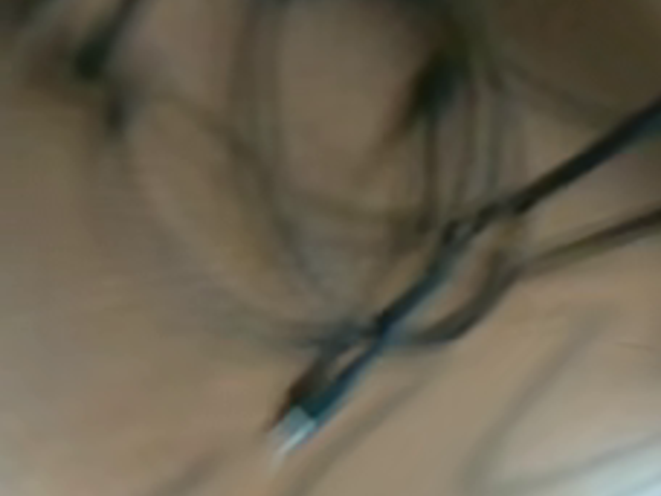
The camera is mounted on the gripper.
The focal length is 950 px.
Operator: So how far away from us is pixel 401,300 in this picture, in cm?
Robot: It's 33.2 centimeters away.
Operator: Report the depth value at pixel 375,204. In cm, please.
Robot: About 32.9 centimeters.
Operator: in the picture how much farther away pixel 404,15 is than pixel 169,152
In cm, please.
Robot: About 6.9 centimeters further away.
Operator: Depth to pixel 601,445, please. In cm, please.
Robot: I'd say 39.9 centimeters.
Operator: Quick one: depth of pixel 146,175, in cm?
Robot: I'd say 27.3 centimeters.
